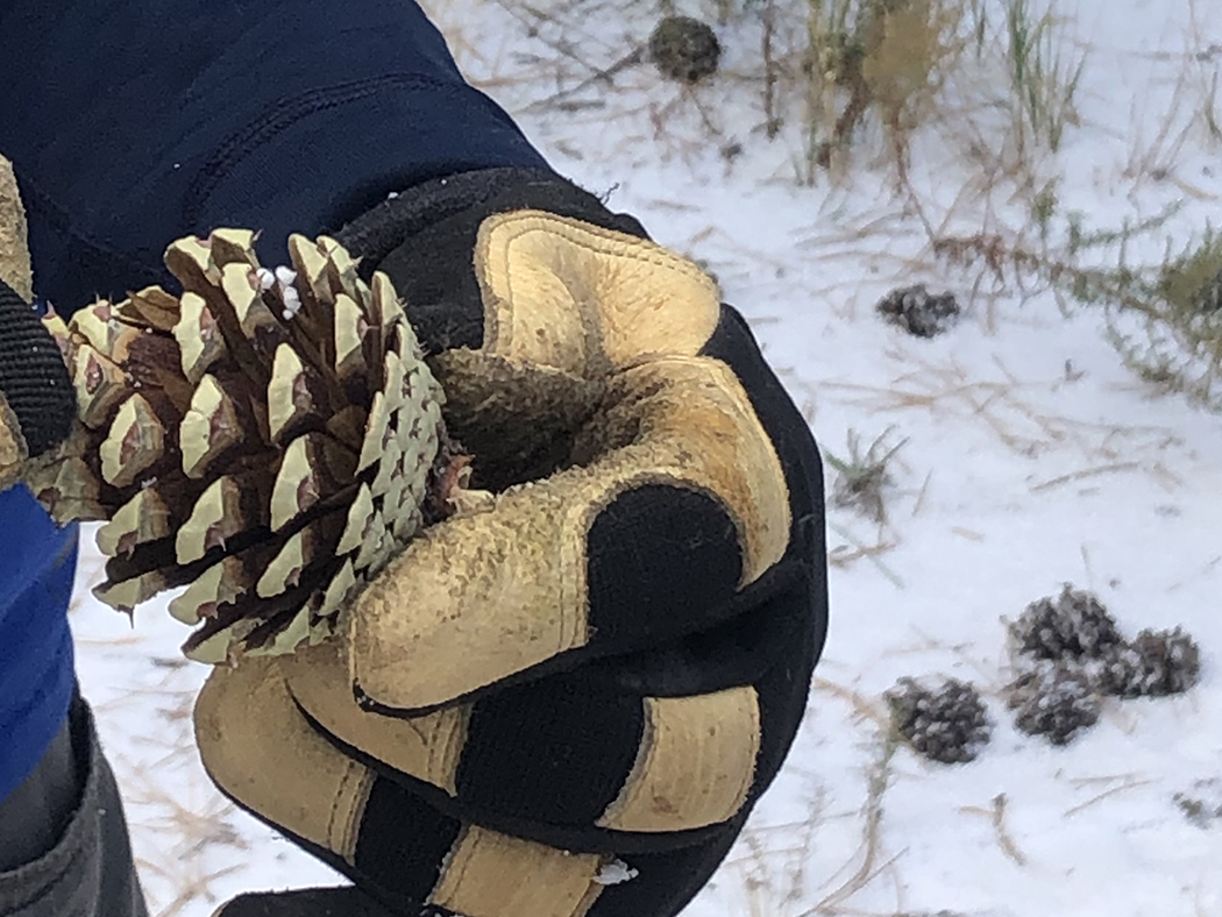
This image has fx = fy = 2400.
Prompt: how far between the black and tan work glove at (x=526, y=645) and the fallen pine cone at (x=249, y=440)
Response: approx. 60 mm

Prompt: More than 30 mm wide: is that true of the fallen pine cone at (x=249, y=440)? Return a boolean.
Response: true

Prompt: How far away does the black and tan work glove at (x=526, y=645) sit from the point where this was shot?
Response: approx. 408 mm

